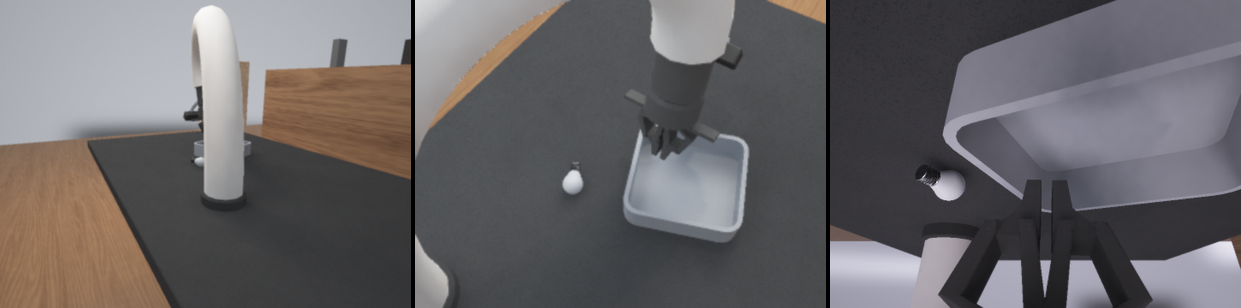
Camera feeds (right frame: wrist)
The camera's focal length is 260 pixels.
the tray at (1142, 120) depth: 16 cm
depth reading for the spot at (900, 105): 16 cm
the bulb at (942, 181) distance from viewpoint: 22 cm
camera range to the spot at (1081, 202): 21 cm
